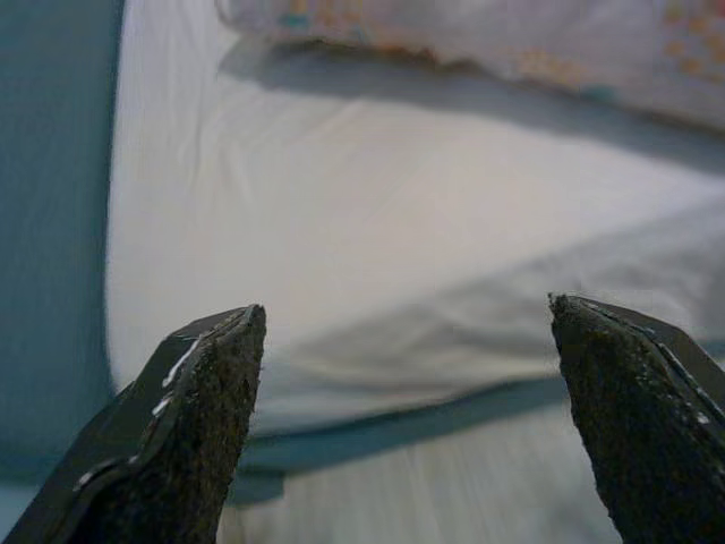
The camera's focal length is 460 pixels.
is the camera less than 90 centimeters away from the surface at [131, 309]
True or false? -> true
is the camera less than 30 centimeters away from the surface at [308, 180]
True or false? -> false
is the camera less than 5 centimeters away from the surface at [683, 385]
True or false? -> false
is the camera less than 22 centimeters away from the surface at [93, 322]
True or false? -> false
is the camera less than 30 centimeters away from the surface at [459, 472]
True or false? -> false
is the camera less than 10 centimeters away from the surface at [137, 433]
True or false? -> true
